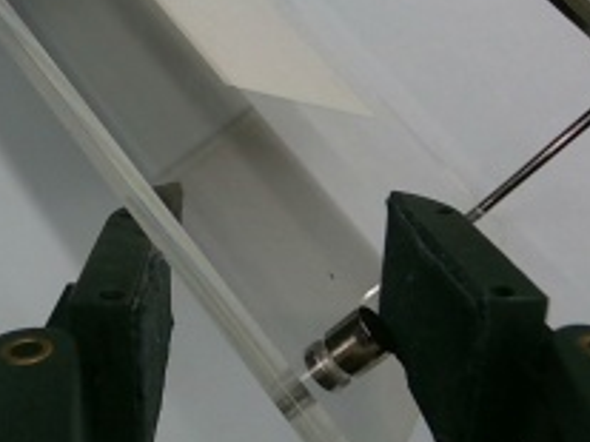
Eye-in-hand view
The spot at (x=537, y=420) has a depth from the camera of 7.6 cm.
The estimated depth of the spot at (x=414, y=38) from the camera is 35.9 cm.
In camera coordinates, the spot at (x=78, y=332) has a depth of 7.2 cm.
As far as I can tell, the spot at (x=371, y=69) is 32.8 cm from the camera.
The extra depth of the spot at (x=485, y=69) over the spot at (x=548, y=289) is 7.5 cm.
As far as I can tell, the spot at (x=49, y=223) is 21.0 cm from the camera.
